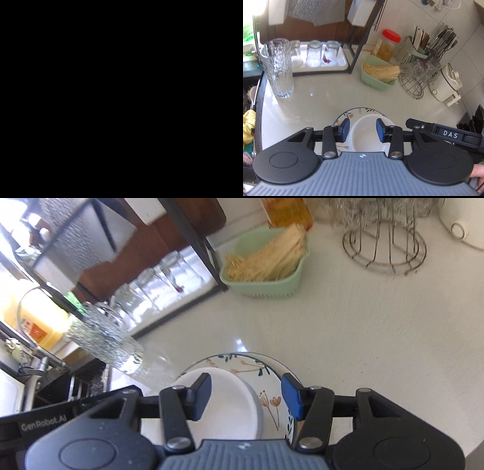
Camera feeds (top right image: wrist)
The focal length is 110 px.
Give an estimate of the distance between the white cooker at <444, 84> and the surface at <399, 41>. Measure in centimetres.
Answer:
Straight line: 35.9 cm.
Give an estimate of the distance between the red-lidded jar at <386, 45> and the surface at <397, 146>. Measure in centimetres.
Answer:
Straight line: 48.0 cm.
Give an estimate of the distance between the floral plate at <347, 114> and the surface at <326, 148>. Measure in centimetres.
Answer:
Straight line: 21.9 cm.
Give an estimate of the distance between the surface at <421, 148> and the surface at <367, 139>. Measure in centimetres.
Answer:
Straight line: 22.9 cm.
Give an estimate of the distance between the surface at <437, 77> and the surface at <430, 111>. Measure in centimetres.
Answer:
Straight line: 21.5 cm.
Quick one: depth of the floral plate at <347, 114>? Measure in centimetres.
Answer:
Looks like 28.2 cm.
